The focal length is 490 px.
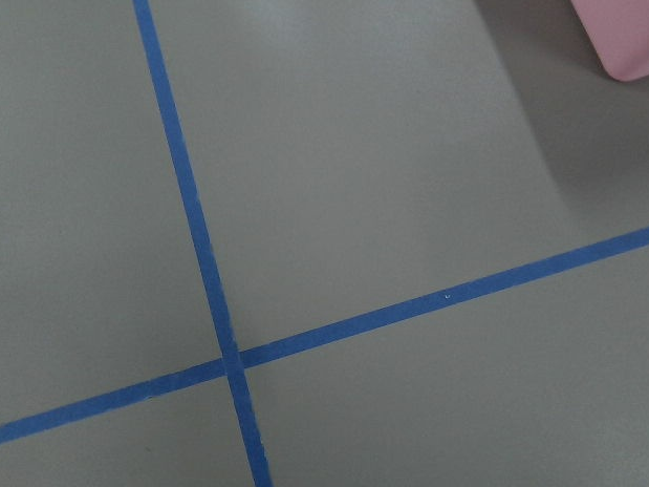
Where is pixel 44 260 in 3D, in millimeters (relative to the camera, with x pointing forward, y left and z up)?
(294, 168, -10)

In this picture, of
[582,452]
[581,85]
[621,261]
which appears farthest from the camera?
[581,85]

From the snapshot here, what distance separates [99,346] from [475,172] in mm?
248

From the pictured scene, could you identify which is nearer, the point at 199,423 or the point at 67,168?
the point at 199,423

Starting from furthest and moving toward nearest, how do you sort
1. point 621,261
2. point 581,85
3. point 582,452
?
point 581,85 → point 621,261 → point 582,452

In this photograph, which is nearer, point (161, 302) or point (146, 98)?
point (161, 302)

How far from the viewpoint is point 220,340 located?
0.932 feet

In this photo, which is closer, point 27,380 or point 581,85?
point 27,380

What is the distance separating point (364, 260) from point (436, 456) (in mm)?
117

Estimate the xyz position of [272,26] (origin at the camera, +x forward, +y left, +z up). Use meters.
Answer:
(0.322, 0.034, 0.143)

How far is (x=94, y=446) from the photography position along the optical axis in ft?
0.90

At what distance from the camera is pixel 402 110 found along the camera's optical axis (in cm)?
31.0

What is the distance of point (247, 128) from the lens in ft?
1.01

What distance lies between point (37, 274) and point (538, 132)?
1.048 ft

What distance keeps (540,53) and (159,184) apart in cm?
25.8

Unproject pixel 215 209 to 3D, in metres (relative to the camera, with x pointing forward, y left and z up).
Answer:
(0.299, 0.067, 0.021)

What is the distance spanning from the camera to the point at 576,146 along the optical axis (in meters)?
0.30

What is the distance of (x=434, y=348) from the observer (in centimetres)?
28.2

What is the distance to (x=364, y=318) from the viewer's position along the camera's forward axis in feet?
0.94

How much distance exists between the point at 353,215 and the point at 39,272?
0.19m

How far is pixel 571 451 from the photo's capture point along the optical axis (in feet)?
0.89

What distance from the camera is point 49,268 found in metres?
0.29

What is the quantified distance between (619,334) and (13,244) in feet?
1.20
